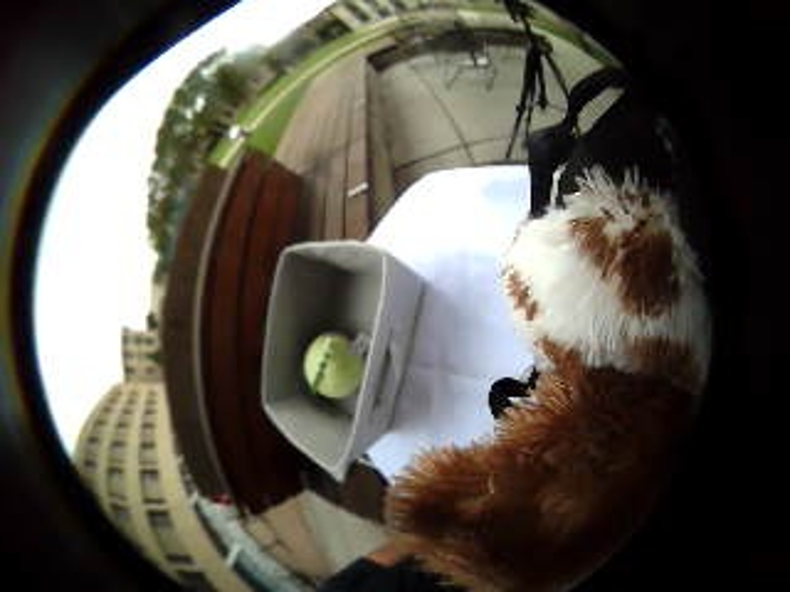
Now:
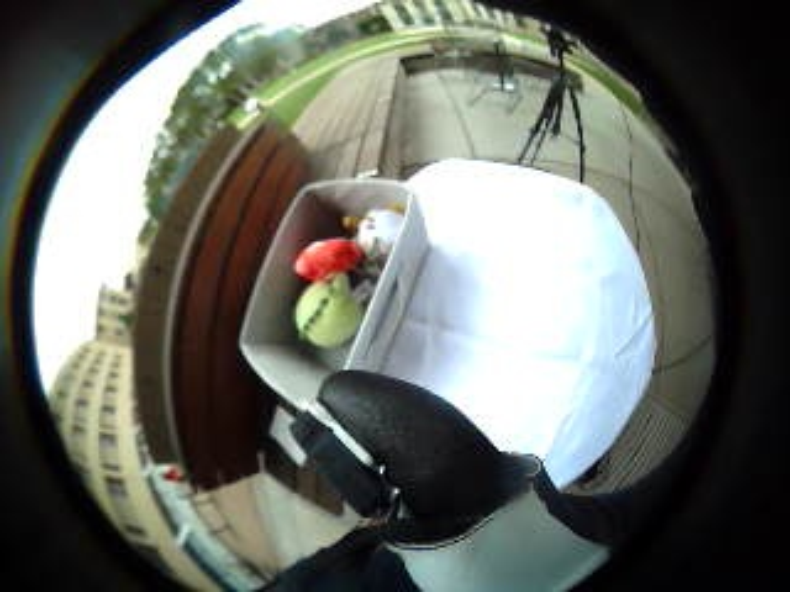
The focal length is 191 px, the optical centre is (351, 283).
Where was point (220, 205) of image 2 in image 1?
[221, 251]
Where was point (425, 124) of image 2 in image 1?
[407, 119]
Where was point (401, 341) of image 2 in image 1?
[408, 385]
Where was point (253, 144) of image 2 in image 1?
[237, 184]
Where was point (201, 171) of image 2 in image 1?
[196, 219]
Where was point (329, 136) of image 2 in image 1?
[314, 154]
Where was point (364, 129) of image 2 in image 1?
[345, 141]
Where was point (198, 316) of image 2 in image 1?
[223, 361]
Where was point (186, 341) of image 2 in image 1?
[216, 385]
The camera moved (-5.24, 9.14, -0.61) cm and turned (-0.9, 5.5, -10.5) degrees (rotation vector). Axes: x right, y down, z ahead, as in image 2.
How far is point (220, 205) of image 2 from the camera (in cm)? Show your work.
In image 1: (221, 251)
Lens distortion: too large to triangulate
Depth ≈ 85.0 cm
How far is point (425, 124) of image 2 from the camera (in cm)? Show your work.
In image 1: (407, 119)
Lens distortion: too large to triangulate
Depth ≈ 138.5 cm
